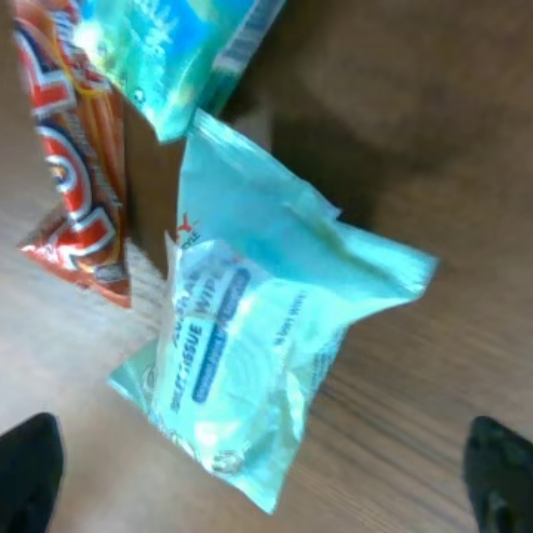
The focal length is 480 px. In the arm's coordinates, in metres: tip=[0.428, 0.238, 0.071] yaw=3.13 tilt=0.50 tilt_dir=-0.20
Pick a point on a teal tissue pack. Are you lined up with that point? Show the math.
Teal tissue pack: pixel (283, 274)
Spot straight below the gripper: (338, 343)
Offset right in the picture ≈ -0.012 m
Offset up in the picture ≈ 0.021 m
Picture right, in the arm's axes = (cos(yaw), sin(yaw)) = (cos(3.13), sin(3.13)) = (-1.000, 0.012)
Picture up, in the arm's axes = (-sin(yaw), cos(yaw)) = (-0.012, -1.000)
Move = offset right · picture right + offset up · picture up = -0.012 · (-1.000, 0.012) + 0.021 · (-0.012, -1.000) = (0.012, -0.021) m
New position = tip + move = (0.428, 0.238) + (0.012, -0.021) = (0.440, 0.217) m
Length of the move = √(0.012² + (-0.021)²) = 0.024 m
Lined up (within 0.02 m)? 0.024 ≥ 0.02, so no
